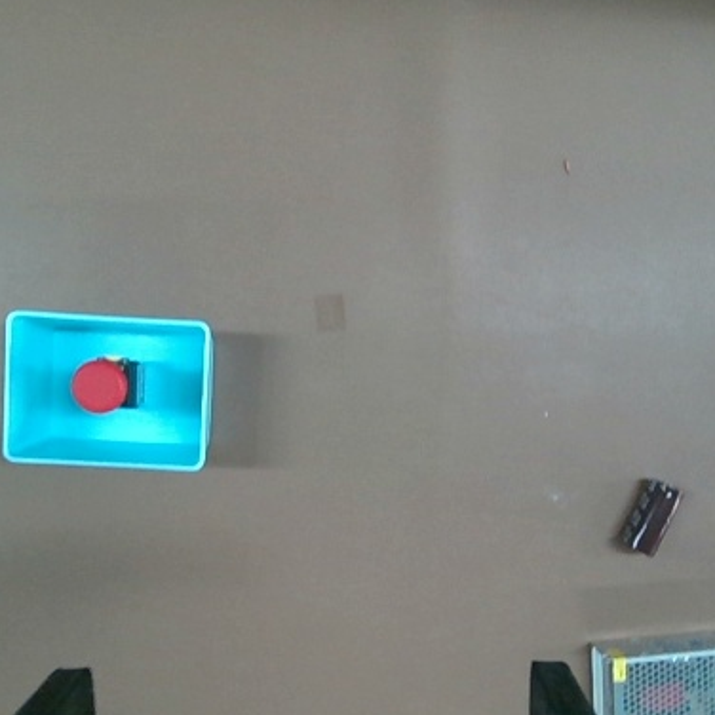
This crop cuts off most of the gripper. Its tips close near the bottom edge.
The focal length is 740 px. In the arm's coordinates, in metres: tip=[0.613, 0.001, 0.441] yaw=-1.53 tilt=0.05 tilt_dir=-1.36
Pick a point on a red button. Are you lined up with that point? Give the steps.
Red button: pixel (97, 388)
Where the gripper would land: (323, 437)
Gap right in the image ≈ -0.157 m
Gap up in the image ≈ 0.047 m
Image right, in the arm's axes = (cos(yaw), sin(yaw)) = (cos(-1.53), sin(-1.53)) = (0.041, -0.999)
Image up, in the arm's axes = (-sin(yaw), cos(yaw)) = (0.999, 0.041)
Move = gap right × image right + gap up × image up = -0.157 × (0.041, -0.999) + 0.047 × (0.999, 0.041) = (0.041, 0.159) m
Goal = tip + move = (0.613, 0.001) + (0.041, 0.159) = (0.654, 0.160) m
Distance to move = √(0.041² + 0.159²) = 0.164 m
Lined up (within 0.02 m)? 0.164 ≥ 0.02, so no
